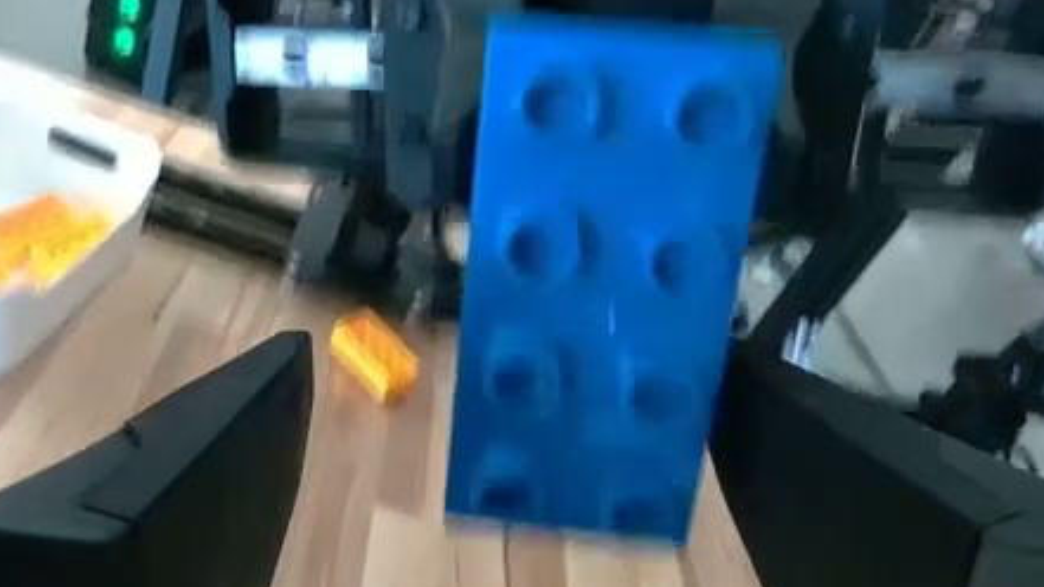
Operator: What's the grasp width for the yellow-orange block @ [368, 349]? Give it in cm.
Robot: Roughly 4.4 cm.
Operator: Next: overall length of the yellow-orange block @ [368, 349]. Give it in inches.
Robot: close to 2.9 in
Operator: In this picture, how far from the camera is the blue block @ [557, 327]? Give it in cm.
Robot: About 8.0 cm.
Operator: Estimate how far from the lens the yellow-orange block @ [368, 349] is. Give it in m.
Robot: Its depth is about 0.566 m.
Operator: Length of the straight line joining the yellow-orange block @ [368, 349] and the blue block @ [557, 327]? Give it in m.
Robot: Straight line: 0.496 m.
